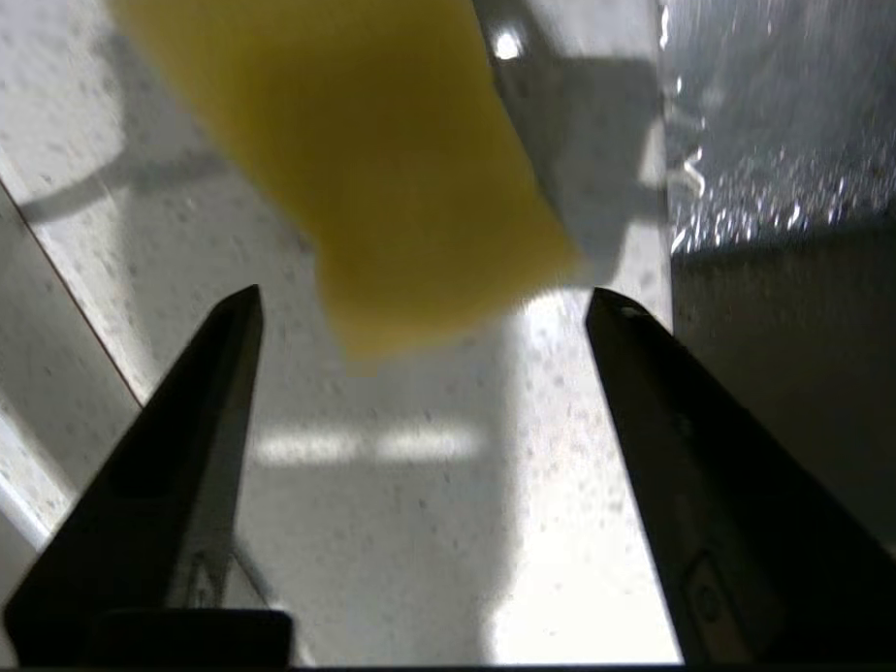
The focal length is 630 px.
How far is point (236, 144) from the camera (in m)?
0.14
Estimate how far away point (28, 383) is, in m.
0.15
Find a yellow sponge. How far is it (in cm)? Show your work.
Location: (323, 67)
Opposite edges: (258, 186), (479, 34)
Apparent size = √((479 - 258)² + (186 - 34)²) = 268 px
Actual size ≈ 5.7 cm
Depth = focal length · actual size / apparent size = 630 · 5.7 / 268 = 13.4 cm
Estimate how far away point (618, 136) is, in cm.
13.9
